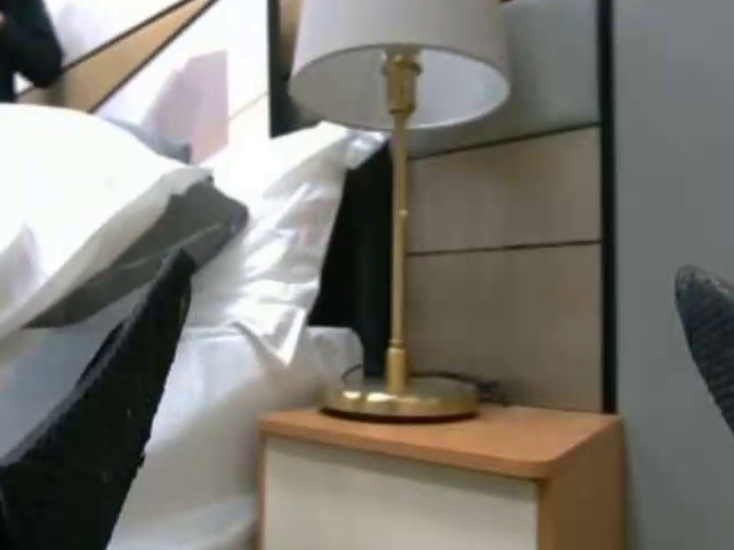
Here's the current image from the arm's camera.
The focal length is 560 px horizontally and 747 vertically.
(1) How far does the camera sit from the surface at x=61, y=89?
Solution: Around 1911 mm.
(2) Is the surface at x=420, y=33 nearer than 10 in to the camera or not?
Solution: no
